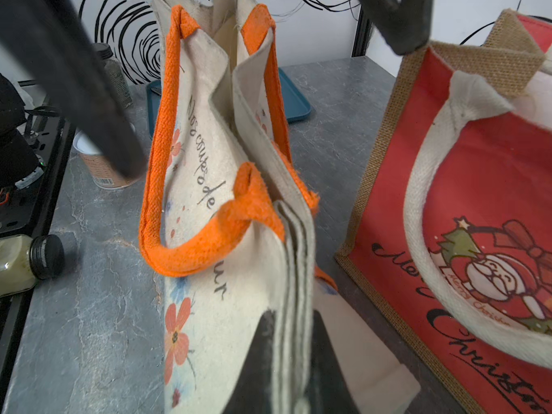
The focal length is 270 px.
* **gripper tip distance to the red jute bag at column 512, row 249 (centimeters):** 18.3
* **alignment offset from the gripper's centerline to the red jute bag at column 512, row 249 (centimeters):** right: 15.5 and down: 4.4
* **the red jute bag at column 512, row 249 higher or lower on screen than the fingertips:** higher
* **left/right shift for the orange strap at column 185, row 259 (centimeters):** left: 5.0
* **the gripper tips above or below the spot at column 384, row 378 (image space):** above
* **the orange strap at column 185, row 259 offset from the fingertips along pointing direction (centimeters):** 3.3
